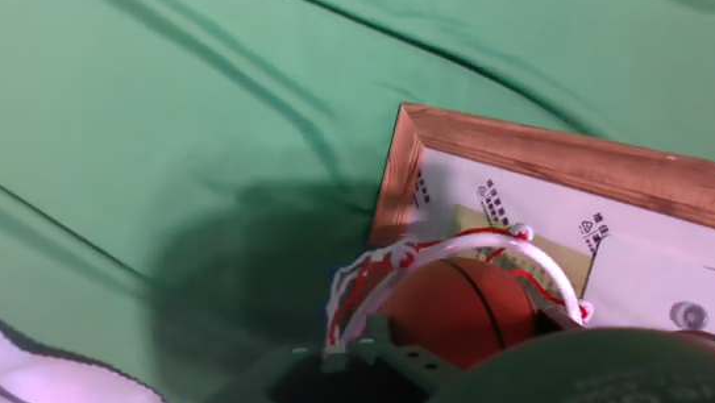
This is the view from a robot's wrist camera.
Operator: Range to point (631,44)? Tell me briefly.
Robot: About 19.5 inches from the camera.
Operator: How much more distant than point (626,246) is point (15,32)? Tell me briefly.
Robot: 3.1 inches behind.
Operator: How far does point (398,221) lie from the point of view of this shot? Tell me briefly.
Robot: The depth is 17.9 inches.
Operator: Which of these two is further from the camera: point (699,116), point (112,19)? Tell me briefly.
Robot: My answer is point (699,116).
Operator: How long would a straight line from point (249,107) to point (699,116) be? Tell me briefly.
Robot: That's roughly 15.5 inches.
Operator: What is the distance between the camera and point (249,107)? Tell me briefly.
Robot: Approximately 16.9 inches.
